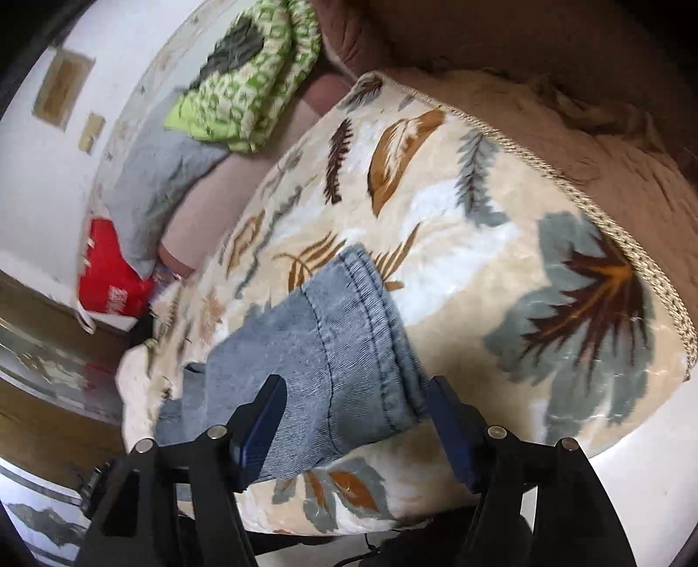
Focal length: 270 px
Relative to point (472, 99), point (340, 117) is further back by 20 cm.
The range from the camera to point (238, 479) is 6 cm.
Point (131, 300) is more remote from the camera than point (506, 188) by 55 cm.
